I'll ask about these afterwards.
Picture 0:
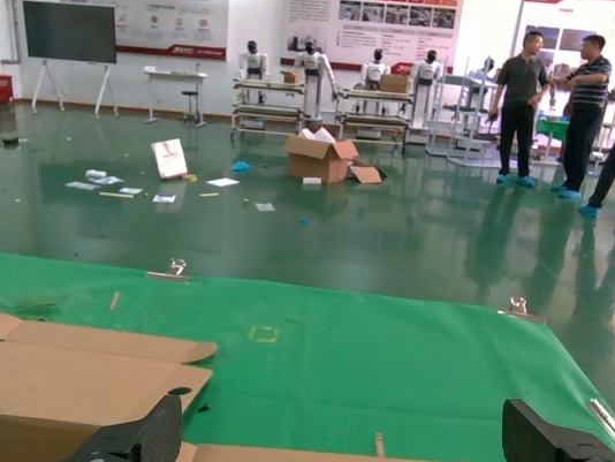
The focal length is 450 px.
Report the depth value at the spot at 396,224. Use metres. 3.4
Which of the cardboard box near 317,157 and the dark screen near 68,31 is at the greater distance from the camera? dark screen
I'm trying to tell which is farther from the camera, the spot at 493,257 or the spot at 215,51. spot at 215,51
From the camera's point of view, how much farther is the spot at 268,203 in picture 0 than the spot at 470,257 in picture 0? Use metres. 0.9
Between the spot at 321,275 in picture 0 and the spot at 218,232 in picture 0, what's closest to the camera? spot at 321,275 in picture 0
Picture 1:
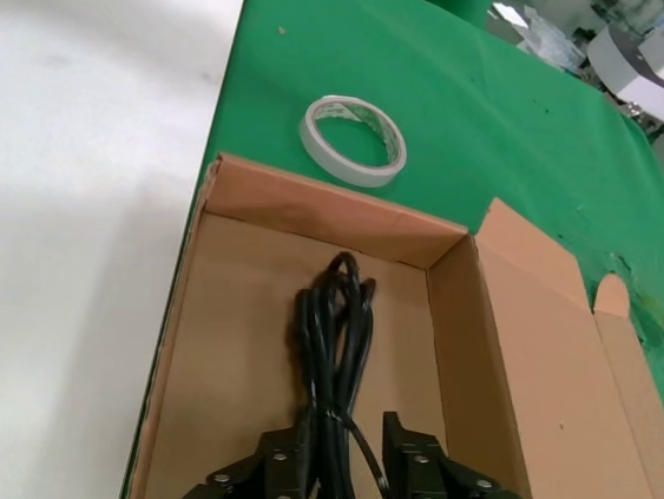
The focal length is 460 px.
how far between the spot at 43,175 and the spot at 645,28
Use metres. 4.8
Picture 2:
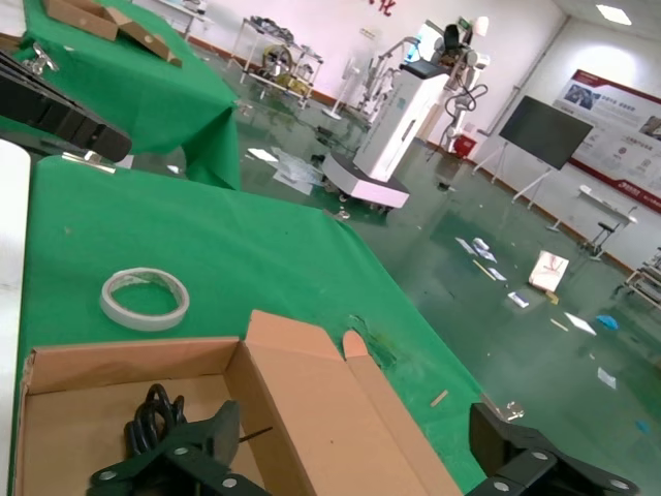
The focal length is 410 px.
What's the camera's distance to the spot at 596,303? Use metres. 4.2
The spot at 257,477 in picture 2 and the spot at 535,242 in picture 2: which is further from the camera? spot at 535,242 in picture 2
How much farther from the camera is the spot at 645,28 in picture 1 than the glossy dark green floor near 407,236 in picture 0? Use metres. 0.7
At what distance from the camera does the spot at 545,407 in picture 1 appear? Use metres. 0.3
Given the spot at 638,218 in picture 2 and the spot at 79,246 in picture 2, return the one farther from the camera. spot at 638,218 in picture 2
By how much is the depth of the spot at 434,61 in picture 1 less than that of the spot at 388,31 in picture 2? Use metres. 4.9
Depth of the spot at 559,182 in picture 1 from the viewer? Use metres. 0.5
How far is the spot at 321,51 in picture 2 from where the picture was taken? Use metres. 5.2
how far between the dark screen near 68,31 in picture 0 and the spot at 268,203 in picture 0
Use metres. 4.5
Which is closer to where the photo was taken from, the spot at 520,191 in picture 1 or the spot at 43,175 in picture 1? spot at 43,175 in picture 1
